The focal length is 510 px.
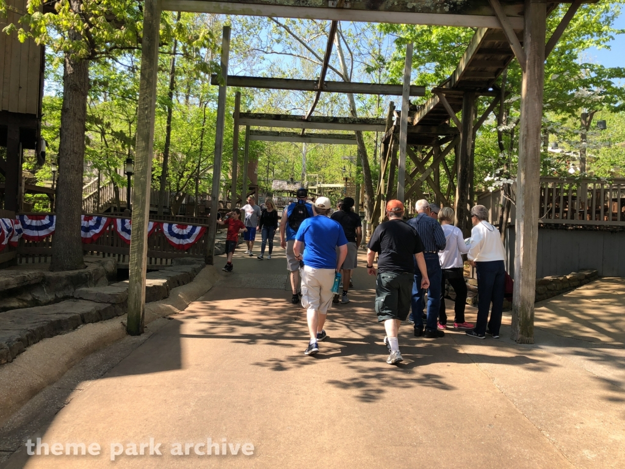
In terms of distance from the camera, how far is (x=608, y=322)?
781cm

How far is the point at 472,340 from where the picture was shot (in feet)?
22.2

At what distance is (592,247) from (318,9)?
28.5 feet

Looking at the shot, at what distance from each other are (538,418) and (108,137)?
896 inches

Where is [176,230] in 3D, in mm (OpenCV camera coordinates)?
(-3195, -93, 12055)

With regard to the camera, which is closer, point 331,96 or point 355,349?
point 355,349

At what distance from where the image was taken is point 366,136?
31.9 m

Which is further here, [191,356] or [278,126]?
[278,126]

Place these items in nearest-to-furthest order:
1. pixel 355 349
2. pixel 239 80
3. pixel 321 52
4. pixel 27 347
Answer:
pixel 27 347, pixel 355 349, pixel 239 80, pixel 321 52

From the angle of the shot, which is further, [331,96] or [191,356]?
[331,96]

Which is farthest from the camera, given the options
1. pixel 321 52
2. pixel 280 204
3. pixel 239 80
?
pixel 280 204

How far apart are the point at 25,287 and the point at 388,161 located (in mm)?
9932

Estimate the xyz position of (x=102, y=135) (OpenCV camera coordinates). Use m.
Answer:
(-7.80, -3.66, 19.09)

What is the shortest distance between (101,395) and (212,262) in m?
7.38

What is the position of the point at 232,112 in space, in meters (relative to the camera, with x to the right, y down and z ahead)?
(-4.31, -6.53, 27.62)

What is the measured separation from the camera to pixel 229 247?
477 inches

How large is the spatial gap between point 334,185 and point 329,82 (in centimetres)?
3659

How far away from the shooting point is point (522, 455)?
11.6ft

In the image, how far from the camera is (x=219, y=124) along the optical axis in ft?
38.7

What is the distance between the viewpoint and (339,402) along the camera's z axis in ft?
14.6

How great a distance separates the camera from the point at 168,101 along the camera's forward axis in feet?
56.5

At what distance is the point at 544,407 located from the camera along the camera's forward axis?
4445 millimetres

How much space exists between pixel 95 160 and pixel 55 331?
15.7 metres
